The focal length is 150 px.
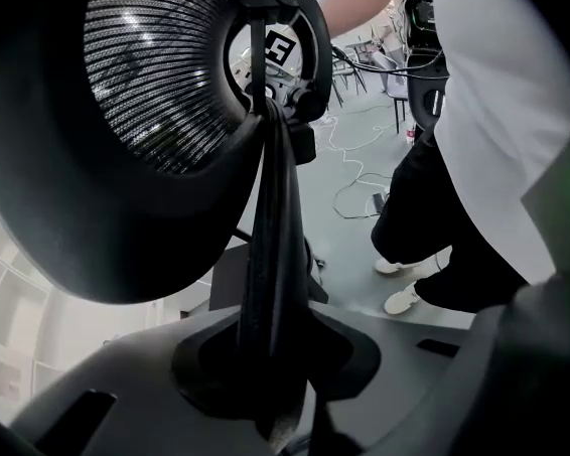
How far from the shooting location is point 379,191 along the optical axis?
1005mm

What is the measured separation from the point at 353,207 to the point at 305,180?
1.828 ft

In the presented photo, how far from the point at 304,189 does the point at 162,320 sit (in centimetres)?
140.3

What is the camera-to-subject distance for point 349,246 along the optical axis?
3.105 ft

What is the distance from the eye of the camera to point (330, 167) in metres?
1.336

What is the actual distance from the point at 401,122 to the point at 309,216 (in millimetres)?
1460

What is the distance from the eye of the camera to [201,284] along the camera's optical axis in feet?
3.645

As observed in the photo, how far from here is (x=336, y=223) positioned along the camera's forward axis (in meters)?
1.058

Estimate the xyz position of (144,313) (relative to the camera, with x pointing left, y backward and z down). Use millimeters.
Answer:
(680, -511, 427)

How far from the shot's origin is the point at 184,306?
3.991ft

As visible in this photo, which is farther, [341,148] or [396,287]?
[341,148]

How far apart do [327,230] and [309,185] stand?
1.621 ft

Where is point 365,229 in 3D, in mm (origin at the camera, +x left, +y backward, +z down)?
(-526, -945, 7)

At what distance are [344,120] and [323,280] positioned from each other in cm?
188.8

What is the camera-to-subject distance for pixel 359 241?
3.057 feet

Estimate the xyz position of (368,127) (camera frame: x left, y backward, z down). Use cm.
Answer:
(-92.1, -138.0, -109.2)

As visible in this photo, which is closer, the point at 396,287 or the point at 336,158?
the point at 396,287

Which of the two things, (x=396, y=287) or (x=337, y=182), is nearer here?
(x=396, y=287)

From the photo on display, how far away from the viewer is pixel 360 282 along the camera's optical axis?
0.822 meters

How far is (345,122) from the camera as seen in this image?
1.587 meters

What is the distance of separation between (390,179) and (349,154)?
0.484 metres
